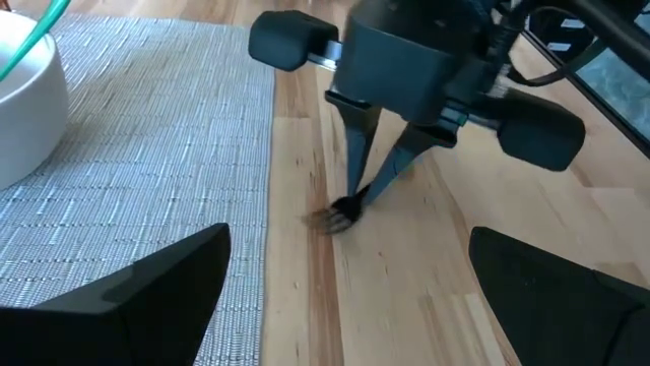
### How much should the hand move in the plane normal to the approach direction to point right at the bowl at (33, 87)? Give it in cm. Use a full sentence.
To line the gripper up with the bowl at (33, 87) in its own frame, it should move 17.3cm to the left and 4.5cm up.

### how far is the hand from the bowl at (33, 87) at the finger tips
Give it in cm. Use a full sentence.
From the end effector fingertips to the bowl it is 20.0cm.

